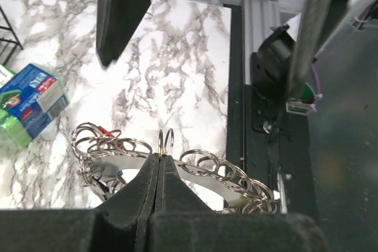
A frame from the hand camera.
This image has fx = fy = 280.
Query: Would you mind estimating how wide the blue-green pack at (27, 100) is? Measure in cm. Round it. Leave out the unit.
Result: 12
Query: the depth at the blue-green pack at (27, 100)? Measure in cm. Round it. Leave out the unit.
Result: 44
